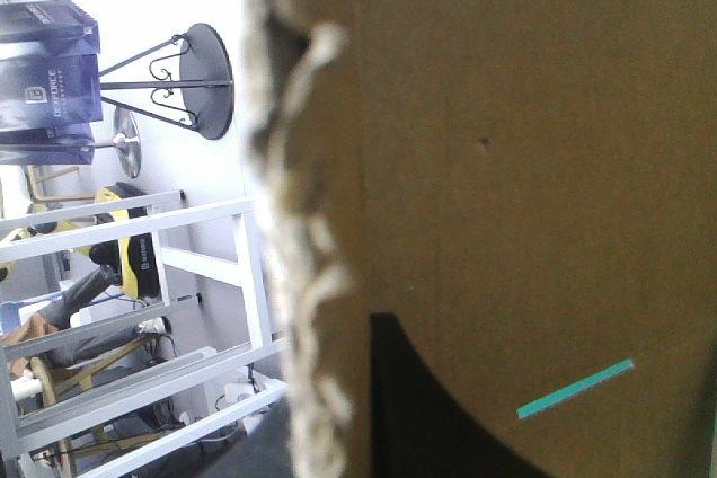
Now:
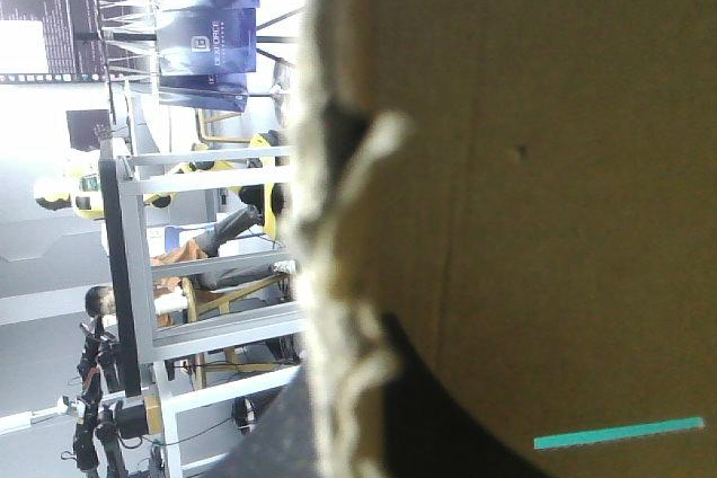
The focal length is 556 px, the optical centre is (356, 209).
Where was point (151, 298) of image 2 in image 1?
[8, 382]
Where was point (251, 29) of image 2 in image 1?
[94, 76]
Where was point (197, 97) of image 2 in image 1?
[36, 153]
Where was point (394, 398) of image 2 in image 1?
on the gripper
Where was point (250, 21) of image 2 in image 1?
[92, 68]
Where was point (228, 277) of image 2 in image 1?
[86, 349]
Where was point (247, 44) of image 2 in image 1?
[90, 92]
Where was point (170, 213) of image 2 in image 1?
[4, 289]
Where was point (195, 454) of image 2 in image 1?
out of view
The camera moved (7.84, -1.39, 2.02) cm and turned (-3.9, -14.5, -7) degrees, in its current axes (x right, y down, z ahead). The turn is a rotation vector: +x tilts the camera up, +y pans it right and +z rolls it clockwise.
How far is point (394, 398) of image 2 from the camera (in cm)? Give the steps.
In image 1: it moves with the camera, so can't triangulate
Depth by eye: about 8.4 cm
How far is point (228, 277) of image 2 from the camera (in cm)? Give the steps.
In image 1: (86, 349)
Lens distortion: small
Corrected for the turn = (86, 349) rotated by (3.9, 14.5, 7) degrees = (235, 277)
Shift in x = 235 - 228 = 7 px, too small to triangulate
Depth by eye: about 457.0 cm
